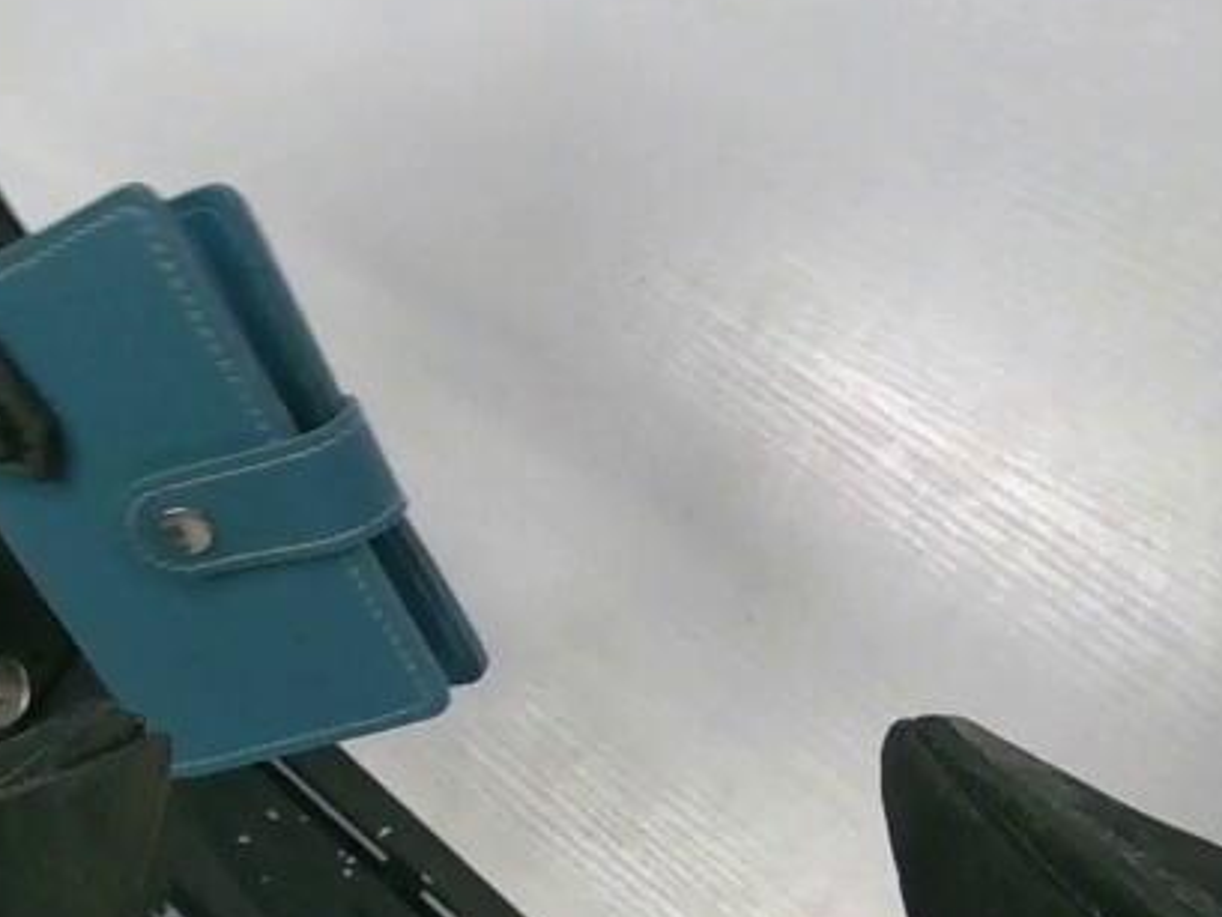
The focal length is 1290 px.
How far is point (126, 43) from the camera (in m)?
0.555
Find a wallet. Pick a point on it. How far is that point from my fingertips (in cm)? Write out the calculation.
Where the fingertips would meet: pixel (518, 726), depth: about 14.9 cm
Wallet: pixel (219, 551), depth: about 22.5 cm
Ahead = object depth - fingertip depth = 22.5 - 14.9 = 7.6 cm
Right of the fingertips: about -5.3 cm
Down from the fingertips: about -2.1 cm
Distance = sqrt(ahead^2 + right^2 + down^2) = sqrt(7.6^2 + (-5.3)^2 + (-2.1)^2) = 9.5 cm
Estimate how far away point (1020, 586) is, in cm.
37.8
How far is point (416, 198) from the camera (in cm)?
48.2
